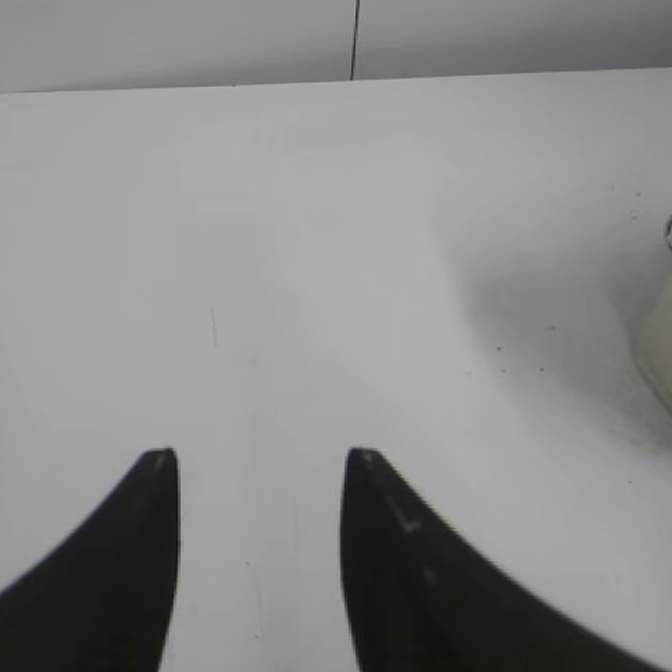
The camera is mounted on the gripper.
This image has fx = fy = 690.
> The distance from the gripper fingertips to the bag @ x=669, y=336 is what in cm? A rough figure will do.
About 36 cm.
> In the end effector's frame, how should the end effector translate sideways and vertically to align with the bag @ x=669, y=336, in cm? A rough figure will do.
Right 24 cm, down 8 cm.
